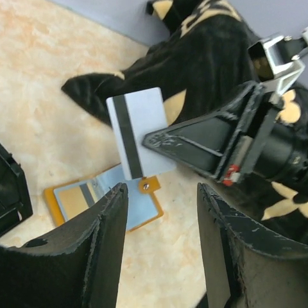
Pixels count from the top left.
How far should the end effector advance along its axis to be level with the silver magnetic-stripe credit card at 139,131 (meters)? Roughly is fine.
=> 0.11 m
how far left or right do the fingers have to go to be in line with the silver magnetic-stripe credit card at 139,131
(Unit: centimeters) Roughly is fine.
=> 2 cm left
